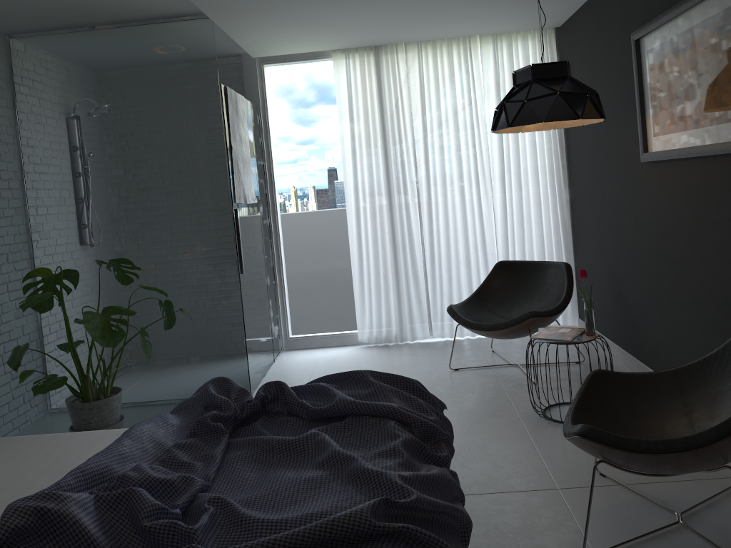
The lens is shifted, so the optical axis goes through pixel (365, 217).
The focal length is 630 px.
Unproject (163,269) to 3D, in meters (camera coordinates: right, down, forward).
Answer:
(-1.35, 0.35, 4.22)

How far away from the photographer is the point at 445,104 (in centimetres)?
519

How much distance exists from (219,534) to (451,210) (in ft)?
13.0

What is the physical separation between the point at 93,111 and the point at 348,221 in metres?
2.12

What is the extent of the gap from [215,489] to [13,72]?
353cm

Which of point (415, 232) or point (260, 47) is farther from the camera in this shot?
point (415, 232)

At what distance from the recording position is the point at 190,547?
135 centimetres

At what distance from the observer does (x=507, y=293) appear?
4.68 meters

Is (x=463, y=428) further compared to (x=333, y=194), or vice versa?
(x=333, y=194)

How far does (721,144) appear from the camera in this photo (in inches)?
106

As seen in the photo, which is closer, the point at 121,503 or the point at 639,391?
the point at 121,503

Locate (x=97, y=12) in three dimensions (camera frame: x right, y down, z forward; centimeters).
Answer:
(-165, -126, 388)

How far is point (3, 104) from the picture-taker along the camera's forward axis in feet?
13.5

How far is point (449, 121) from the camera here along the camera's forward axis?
17.2 feet

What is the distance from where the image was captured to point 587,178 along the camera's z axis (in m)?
4.67

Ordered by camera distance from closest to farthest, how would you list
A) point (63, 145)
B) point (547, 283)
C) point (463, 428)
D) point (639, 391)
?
point (639, 391) < point (463, 428) < point (63, 145) < point (547, 283)

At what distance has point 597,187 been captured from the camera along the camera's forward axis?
446 cm

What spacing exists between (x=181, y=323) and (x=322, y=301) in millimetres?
1496

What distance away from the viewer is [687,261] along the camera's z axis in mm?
3172

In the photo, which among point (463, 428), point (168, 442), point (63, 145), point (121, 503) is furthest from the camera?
point (63, 145)

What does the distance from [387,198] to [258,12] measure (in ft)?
6.36

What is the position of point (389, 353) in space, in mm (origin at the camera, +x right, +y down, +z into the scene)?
(191, 1084, 5033)

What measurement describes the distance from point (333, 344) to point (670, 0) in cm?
363
